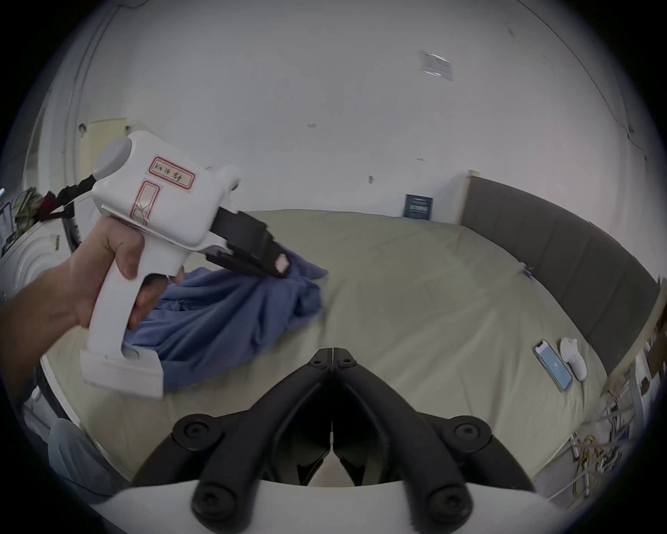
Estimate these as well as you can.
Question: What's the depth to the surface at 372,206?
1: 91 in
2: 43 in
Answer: 2

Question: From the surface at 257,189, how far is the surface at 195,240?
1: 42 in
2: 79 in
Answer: 1

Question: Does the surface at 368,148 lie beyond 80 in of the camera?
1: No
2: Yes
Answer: 1

